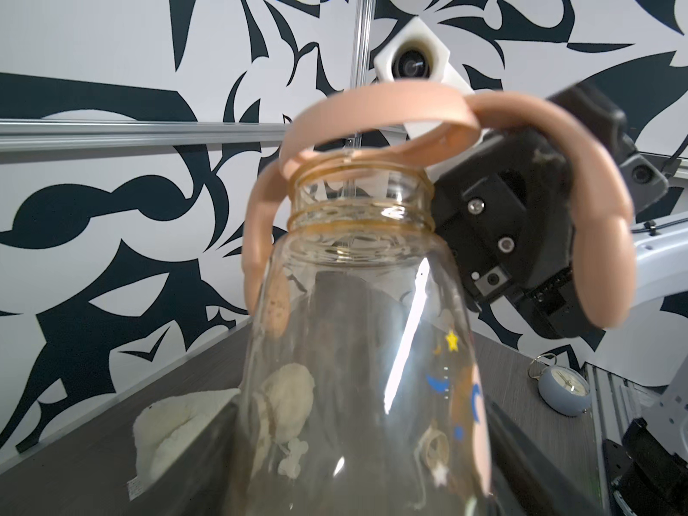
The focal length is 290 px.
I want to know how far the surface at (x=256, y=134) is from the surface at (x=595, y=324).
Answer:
~61.3 centimetres
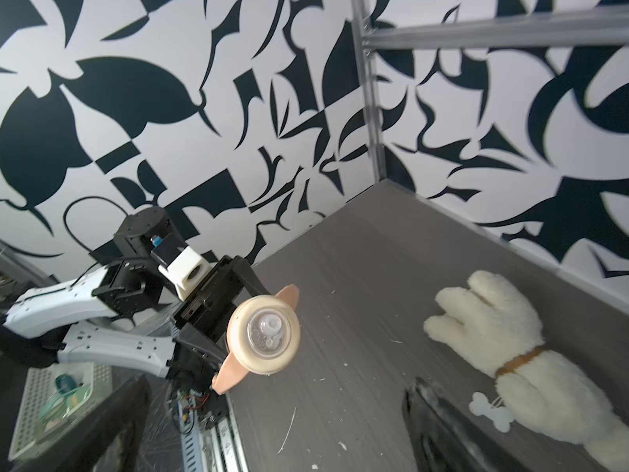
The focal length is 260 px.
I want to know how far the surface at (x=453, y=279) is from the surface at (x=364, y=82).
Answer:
~56.5 centimetres
